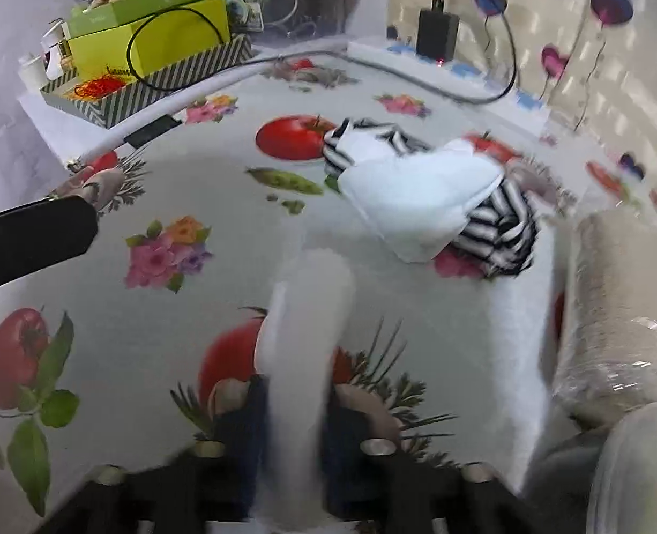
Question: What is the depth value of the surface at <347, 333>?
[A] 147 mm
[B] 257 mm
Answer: A

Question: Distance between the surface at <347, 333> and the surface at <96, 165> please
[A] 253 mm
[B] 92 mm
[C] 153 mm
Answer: A

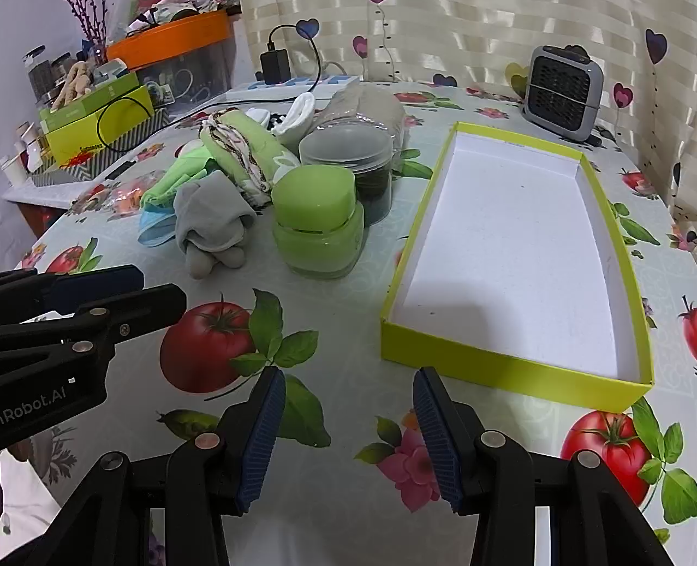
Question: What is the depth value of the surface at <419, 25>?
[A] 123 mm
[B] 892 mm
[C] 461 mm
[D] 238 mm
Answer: C

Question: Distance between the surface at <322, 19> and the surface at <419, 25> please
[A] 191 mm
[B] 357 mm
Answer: A

